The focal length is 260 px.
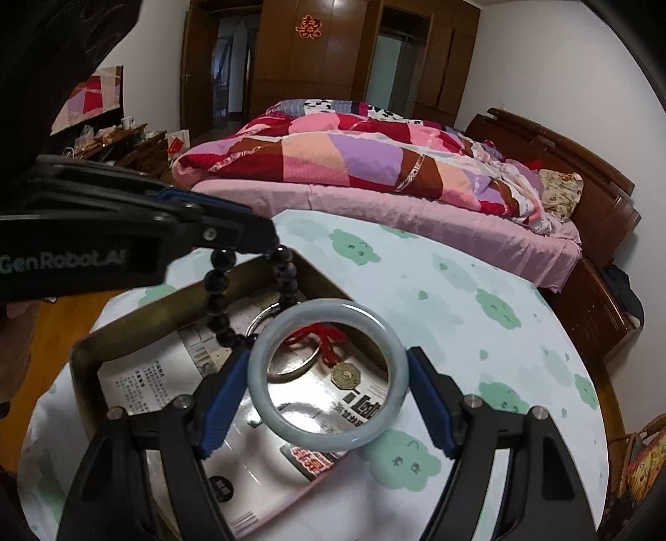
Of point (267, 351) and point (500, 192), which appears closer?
point (267, 351)

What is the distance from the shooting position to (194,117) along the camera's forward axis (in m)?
2.541

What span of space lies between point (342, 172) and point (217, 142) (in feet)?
1.532

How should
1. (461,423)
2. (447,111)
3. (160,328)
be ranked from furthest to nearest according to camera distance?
1. (447,111)
2. (160,328)
3. (461,423)

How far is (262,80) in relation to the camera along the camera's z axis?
2.213 meters

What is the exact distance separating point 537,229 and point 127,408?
4.605ft

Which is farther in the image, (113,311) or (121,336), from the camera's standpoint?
(113,311)

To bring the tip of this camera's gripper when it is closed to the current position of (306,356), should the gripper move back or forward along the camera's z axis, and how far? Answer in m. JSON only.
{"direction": "forward", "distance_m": 0.063}

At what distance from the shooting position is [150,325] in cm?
15.3

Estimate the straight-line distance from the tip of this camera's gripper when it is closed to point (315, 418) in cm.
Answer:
6.3

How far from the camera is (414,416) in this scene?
0.549 feet

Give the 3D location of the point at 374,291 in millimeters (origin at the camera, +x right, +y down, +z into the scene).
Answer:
(49, 7, 251)

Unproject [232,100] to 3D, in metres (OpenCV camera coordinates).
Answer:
(-1.693, -3.357, 3.559)

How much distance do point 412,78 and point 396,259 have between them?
130.55 inches

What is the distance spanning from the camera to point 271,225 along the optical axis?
0.389 feet

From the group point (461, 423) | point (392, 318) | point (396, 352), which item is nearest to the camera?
point (461, 423)

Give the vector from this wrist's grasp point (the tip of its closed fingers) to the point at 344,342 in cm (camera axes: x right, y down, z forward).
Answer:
(1.4, 1.0, 7.0)

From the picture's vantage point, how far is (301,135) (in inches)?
30.66

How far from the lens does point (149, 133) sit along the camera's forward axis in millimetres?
1393

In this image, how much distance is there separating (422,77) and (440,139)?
7.066 feet

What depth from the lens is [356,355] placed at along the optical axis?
0.197 m

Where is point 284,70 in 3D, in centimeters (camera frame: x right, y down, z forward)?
(-46.2, -246.1, 215.2)

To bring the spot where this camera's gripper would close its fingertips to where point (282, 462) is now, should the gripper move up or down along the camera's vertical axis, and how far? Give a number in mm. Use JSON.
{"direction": "down", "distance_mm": 77}

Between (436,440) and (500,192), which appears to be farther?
(500,192)

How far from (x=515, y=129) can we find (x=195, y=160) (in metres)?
2.405

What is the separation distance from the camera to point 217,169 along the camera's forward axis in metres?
0.704

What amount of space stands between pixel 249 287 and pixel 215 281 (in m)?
0.093
